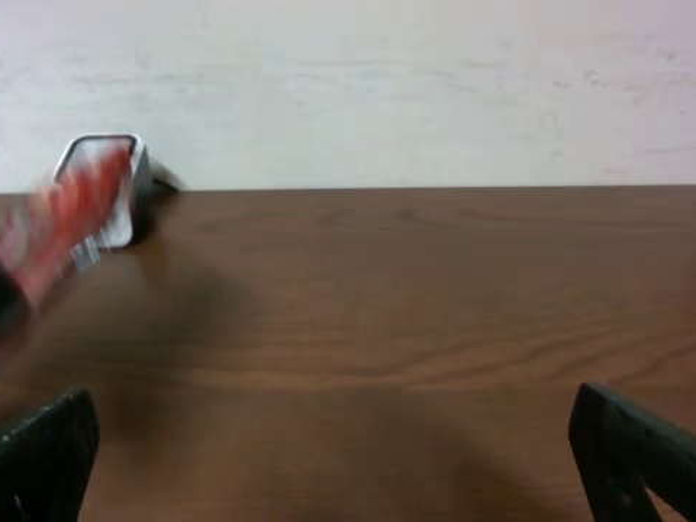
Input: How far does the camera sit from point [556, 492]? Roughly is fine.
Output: approx. 26cm
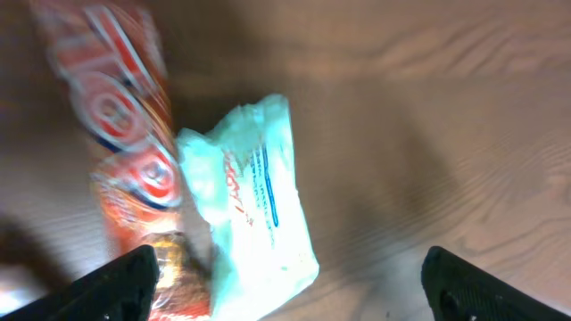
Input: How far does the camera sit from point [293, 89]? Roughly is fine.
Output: approx. 20cm
